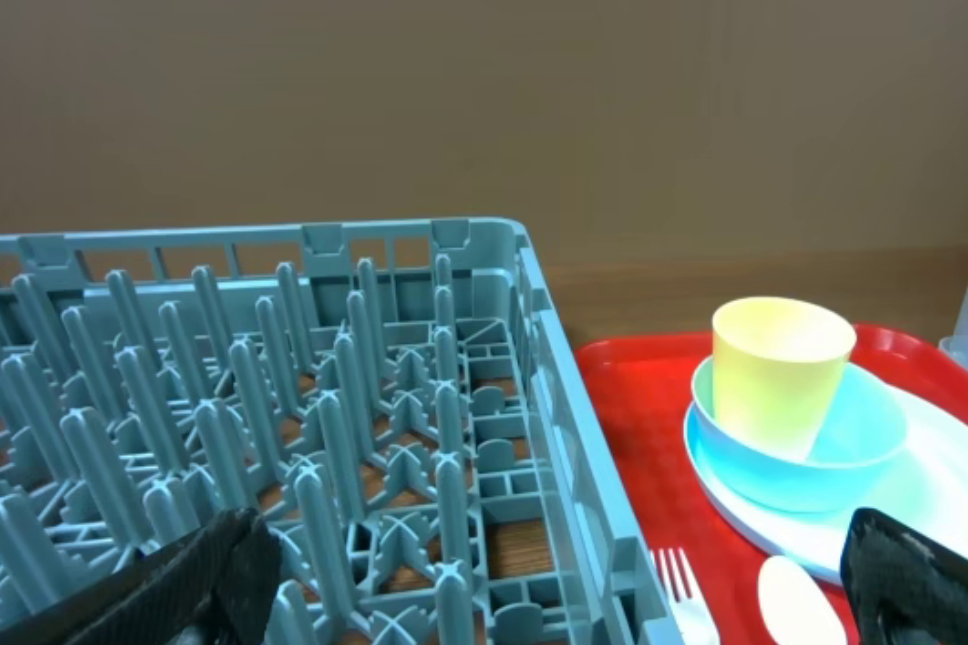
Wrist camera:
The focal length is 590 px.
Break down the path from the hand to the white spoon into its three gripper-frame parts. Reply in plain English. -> In the tool frame, the white spoon is offset from the fingertips by 11.0cm to the right, 16.2cm down and 11.0cm forward.
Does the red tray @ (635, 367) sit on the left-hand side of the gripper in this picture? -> No.
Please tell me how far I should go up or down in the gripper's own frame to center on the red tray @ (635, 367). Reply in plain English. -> The up/down move of the end effector in its own frame that lines it up with the red tray @ (635, 367) is 15.4cm down.
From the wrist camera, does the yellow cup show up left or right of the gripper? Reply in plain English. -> From the hand's current position, the yellow cup is to the right.
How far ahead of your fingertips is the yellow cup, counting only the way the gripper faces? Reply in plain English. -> The fingertips would come level with the yellow cup after a forward move of 22.8cm.
